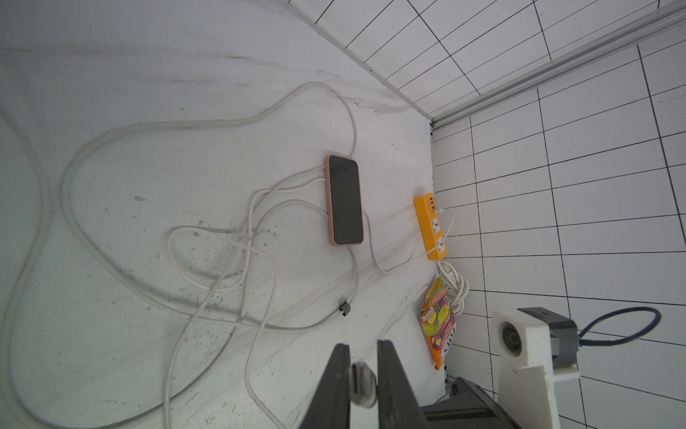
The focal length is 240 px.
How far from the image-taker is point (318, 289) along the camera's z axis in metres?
0.378

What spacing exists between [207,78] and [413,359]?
598mm

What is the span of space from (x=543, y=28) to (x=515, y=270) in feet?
1.582

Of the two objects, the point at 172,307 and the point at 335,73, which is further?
the point at 335,73

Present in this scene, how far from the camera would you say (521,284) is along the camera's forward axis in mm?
568

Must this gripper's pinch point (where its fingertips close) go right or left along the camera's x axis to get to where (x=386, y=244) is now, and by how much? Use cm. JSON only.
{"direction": "right", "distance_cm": 6.6}

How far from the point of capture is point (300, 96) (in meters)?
0.400

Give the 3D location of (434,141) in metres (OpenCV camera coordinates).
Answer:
(0.253, -0.219, 0.766)

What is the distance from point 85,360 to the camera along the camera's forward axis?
0.674 feet

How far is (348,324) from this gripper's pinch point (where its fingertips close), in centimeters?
34.1

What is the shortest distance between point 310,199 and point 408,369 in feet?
1.304

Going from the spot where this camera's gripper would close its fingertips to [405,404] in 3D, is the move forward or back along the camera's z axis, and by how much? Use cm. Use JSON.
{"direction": "back", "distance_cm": 3.2}

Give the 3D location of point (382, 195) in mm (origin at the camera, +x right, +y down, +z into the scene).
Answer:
(59, -41, 520)

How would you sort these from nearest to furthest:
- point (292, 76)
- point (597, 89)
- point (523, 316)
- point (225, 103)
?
point (523, 316) < point (225, 103) < point (292, 76) < point (597, 89)

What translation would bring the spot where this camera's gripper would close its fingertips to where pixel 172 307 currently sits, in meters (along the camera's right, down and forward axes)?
(-0.191, 0.039, 0.155)

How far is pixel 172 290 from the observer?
0.252 metres

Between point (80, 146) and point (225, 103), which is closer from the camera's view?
point (80, 146)

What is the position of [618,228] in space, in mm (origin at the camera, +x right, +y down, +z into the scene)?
(506, 24, 463)

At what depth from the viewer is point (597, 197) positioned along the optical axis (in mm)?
489

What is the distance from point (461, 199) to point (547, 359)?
58.8 centimetres

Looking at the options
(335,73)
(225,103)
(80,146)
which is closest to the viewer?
(80,146)

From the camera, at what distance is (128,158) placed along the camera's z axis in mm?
241

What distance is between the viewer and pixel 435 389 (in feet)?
1.896

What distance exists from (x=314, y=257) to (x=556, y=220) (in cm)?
53.2

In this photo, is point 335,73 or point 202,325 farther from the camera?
point 335,73

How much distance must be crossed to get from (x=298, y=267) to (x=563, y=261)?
1.825 feet

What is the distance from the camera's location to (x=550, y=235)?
1.766ft
